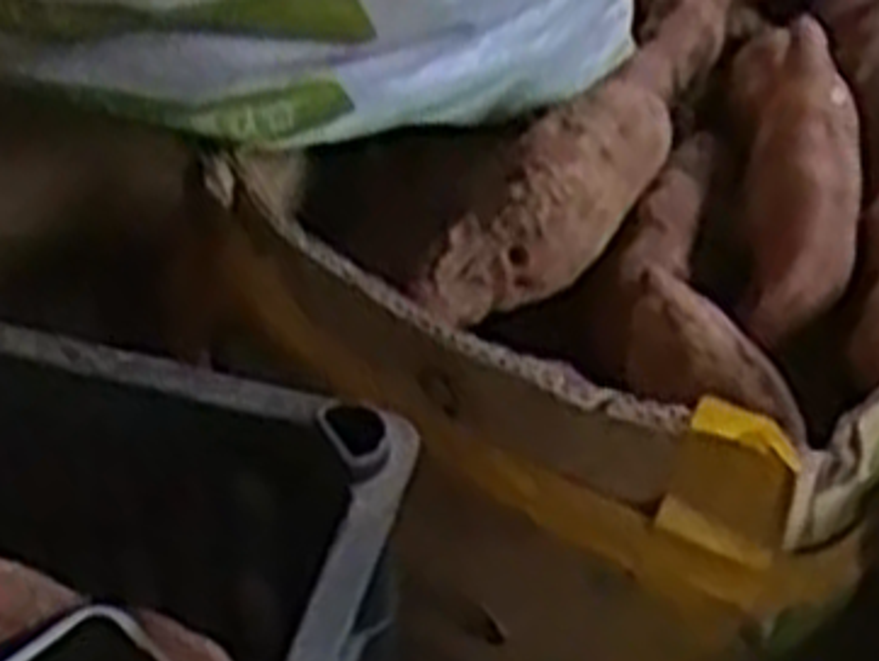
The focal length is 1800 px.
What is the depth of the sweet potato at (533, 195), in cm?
78.2
